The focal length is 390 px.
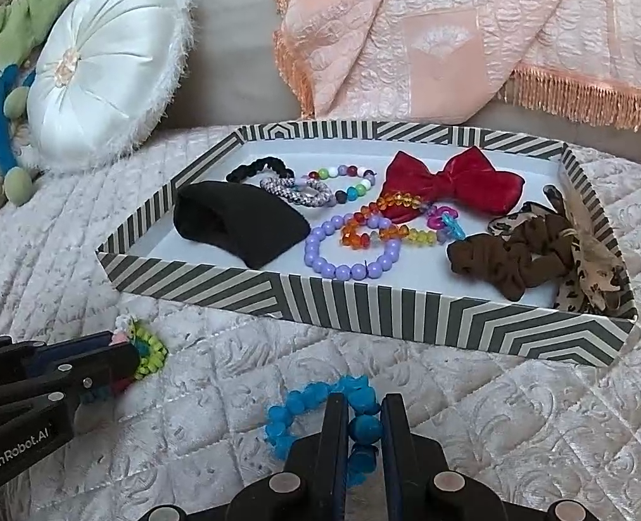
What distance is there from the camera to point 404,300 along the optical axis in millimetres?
171

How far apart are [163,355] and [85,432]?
6.4 cm

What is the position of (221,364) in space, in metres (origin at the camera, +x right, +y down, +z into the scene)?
(-0.053, 0.054, 0.197)

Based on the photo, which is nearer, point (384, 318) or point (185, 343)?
point (384, 318)

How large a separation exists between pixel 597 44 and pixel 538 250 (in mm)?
303

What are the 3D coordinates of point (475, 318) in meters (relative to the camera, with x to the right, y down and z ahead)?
(0.069, 0.025, 0.163)

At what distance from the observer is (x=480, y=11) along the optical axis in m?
0.349

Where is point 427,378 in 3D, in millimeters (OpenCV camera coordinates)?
(50, 55, 173)

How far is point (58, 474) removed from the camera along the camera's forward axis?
147 millimetres

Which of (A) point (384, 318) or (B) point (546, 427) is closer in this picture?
(B) point (546, 427)

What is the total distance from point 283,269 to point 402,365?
10.4cm

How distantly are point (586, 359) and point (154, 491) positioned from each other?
0.705 ft

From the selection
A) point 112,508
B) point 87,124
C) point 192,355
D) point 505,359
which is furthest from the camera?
point 87,124

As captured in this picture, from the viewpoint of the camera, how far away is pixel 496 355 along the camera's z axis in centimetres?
17.6

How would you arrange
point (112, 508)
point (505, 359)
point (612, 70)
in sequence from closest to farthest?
point (112, 508), point (505, 359), point (612, 70)

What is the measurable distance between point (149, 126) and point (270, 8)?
247mm

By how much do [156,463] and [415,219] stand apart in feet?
0.745

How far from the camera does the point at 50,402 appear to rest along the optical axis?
11.4 cm

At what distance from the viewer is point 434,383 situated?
17.1 centimetres

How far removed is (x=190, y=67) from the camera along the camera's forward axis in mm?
580

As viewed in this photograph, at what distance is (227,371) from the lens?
19.3 centimetres

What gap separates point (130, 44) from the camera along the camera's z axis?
465 millimetres

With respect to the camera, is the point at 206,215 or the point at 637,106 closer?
the point at 206,215
